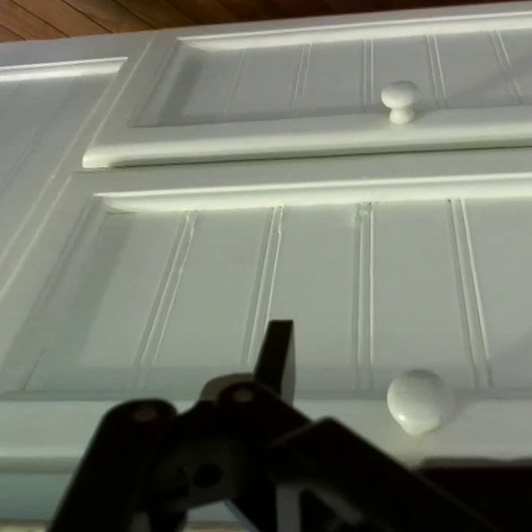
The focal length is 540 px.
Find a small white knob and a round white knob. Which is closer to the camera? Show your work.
Small white knob: pixel (400, 94), depth ≈ 35.0 cm
Round white knob: pixel (419, 397), depth ≈ 21.9 cm
Depths: 21.9 < 35.0
Closer to the camera: round white knob
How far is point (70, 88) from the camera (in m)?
0.489
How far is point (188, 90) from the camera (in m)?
0.434
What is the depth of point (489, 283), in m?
0.293
